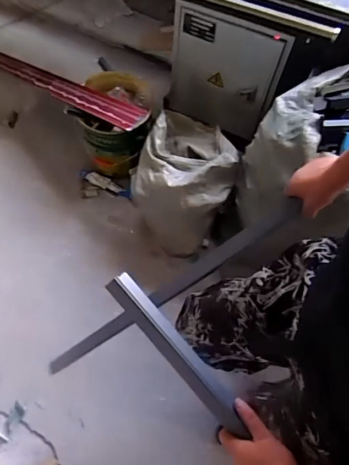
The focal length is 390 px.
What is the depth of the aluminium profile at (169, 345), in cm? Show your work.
Edges: (115, 277), (249, 437)
True size ≈ 31.1 cm
Apparent size = √((249 - 115)² + (437 - 277)²) = 209 px
Distance from the camera = focal length · true size / apparent size = 390 · 31.1 / 209 = 58.0 cm
